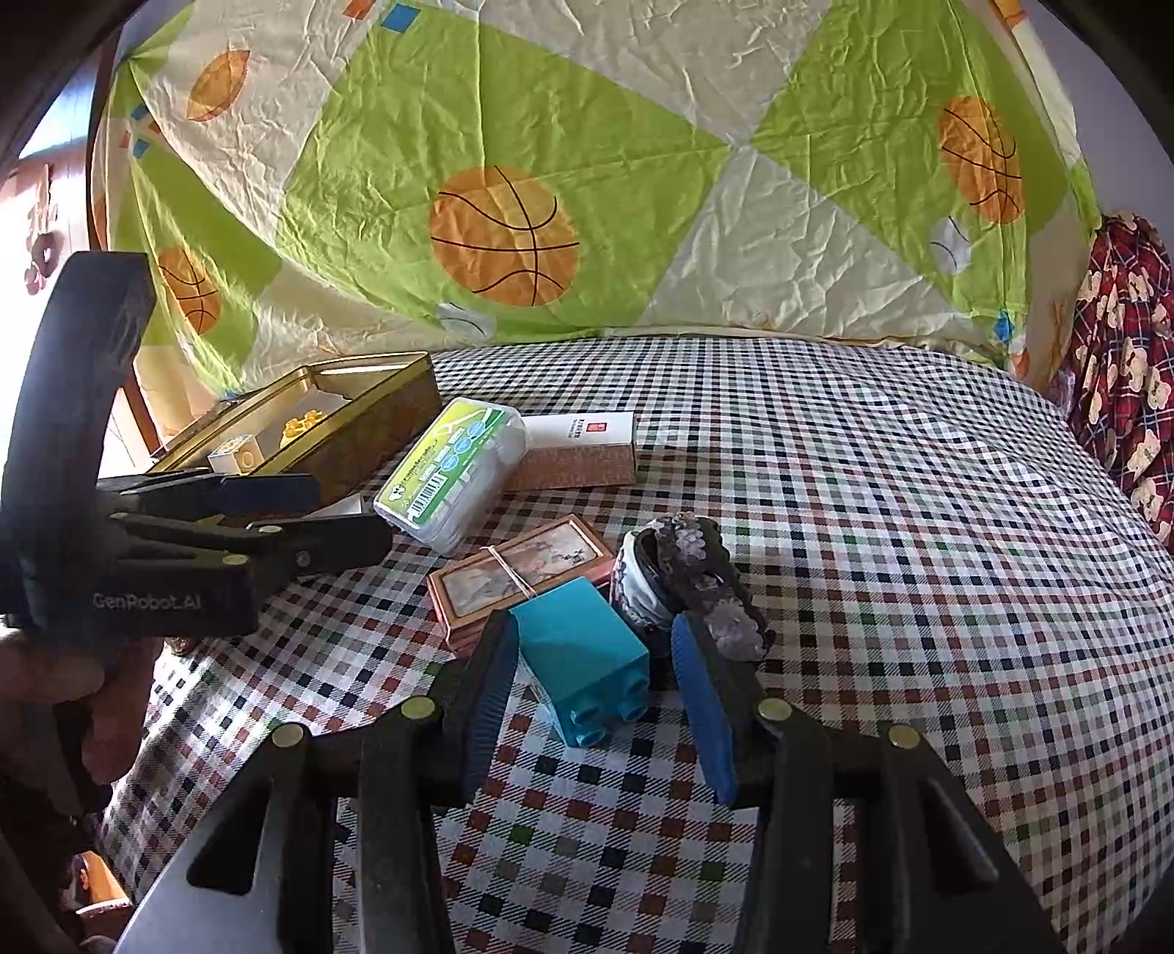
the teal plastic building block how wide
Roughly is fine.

Approx. 3 cm.

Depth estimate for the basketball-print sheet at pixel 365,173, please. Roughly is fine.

Approx. 34 cm.

